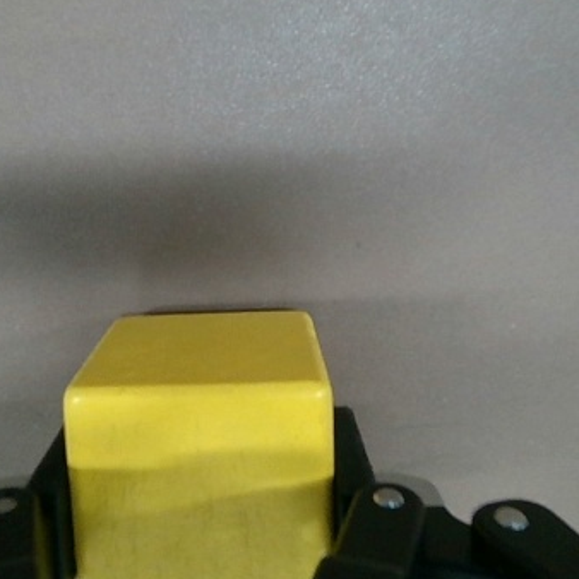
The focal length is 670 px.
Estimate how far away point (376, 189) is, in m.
0.169
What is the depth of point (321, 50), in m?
0.165
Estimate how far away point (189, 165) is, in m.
0.167
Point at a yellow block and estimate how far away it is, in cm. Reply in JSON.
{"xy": [201, 413], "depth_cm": 12.4}
